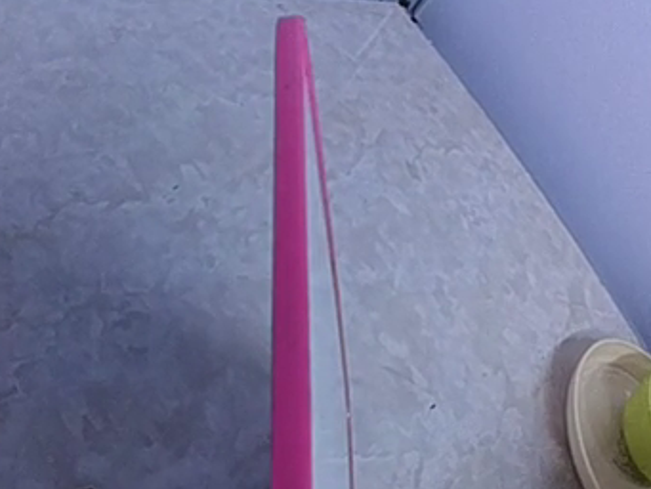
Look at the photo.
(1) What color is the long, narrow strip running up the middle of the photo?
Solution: The strip is bright pink.
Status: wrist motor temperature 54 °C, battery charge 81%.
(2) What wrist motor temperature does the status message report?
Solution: 54 °C
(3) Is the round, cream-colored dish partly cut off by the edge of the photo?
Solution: Yes, the dish is partly cut off by the edge of the photo.
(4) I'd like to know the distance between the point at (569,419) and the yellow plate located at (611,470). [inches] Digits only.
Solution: 2.5
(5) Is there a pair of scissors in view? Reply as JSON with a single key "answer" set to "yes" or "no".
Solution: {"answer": "no"}
